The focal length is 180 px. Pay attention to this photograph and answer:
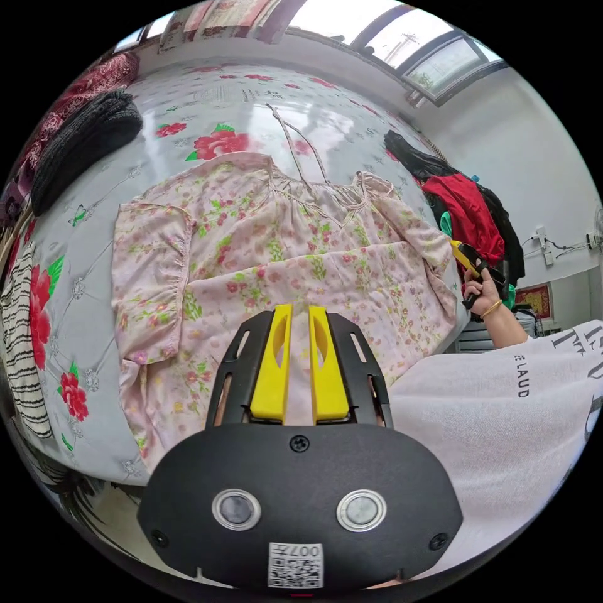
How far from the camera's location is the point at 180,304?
0.523 ft

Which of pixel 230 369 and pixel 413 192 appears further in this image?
pixel 413 192

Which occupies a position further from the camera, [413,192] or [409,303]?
[413,192]

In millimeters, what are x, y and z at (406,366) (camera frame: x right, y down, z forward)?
(178, 103, 264)

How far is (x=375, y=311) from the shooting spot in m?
0.27

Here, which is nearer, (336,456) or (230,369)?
(336,456)

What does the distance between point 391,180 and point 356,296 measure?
41.6 cm

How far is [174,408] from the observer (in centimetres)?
14.4

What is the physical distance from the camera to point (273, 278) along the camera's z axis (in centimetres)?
21.0

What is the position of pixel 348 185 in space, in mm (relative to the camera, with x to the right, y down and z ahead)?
(96, -252, 312)

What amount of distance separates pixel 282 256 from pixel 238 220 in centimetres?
8.0

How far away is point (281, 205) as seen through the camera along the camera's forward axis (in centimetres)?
23.2

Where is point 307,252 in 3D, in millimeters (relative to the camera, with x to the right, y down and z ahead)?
(7, -77, 245)

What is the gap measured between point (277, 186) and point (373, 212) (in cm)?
19.1

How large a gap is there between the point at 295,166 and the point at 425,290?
0.38 metres

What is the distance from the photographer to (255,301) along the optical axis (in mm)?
205

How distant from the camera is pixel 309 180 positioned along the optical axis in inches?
11.04

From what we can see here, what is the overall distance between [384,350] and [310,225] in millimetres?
227

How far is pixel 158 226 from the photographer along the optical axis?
176 millimetres

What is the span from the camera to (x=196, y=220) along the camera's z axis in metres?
0.19

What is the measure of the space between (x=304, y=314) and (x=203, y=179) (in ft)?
0.86

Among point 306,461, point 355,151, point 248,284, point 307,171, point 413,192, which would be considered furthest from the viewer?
point 413,192

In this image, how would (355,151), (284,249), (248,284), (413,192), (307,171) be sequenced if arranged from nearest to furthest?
(248,284) → (284,249) → (307,171) → (355,151) → (413,192)
